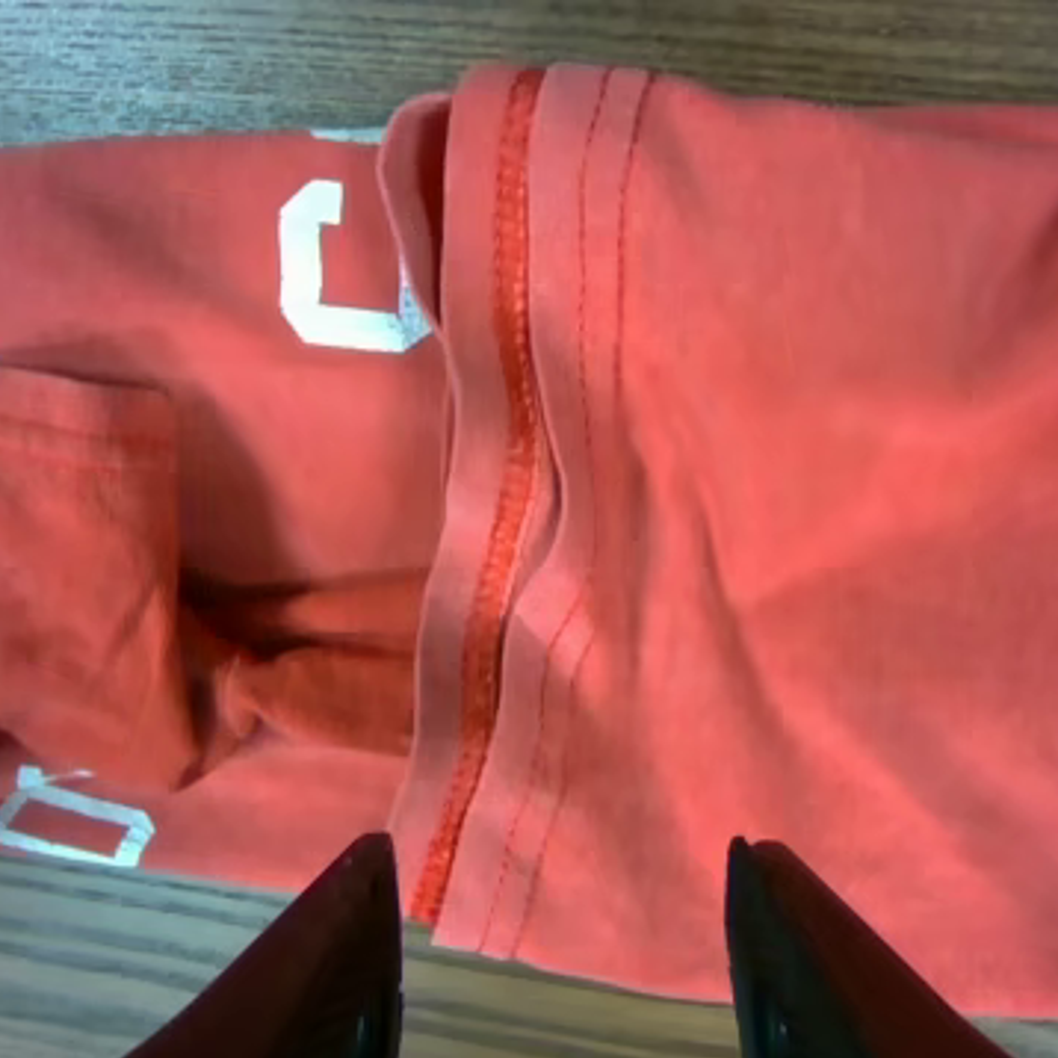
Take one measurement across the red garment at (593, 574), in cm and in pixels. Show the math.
Physical size ≈ 15.9 cm
Edge pixels: (586, 973), (603, 71)
Size in pixels = √((603 - 586)² + (973 - 71)²) = 902 px
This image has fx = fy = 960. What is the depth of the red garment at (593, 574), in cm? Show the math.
Distance = focal length · physical size / size in pixels = 960 · 15.9 / 902 = 16.9 cm
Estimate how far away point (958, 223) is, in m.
0.146
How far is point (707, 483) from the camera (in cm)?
16.3
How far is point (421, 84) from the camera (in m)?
0.169
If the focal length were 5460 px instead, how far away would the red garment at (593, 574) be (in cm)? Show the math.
Distance = focal length · physical size / size in pixels = 5460 · 15.9 / 902 = 96.2 cm
